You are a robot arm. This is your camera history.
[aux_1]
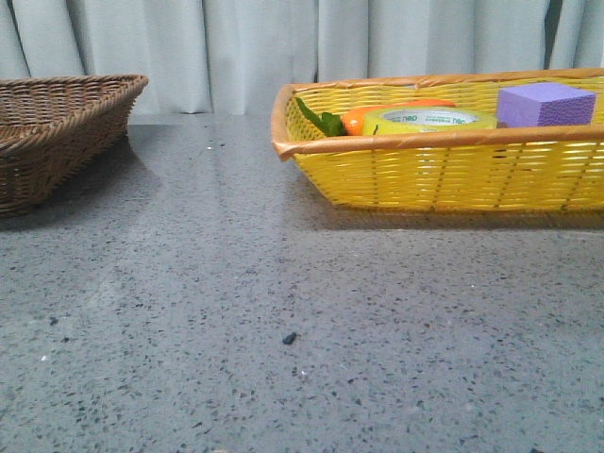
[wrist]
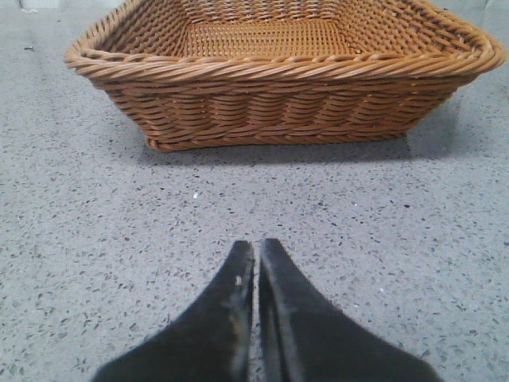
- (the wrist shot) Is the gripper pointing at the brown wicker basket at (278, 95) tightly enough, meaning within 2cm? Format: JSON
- {"answer": false}
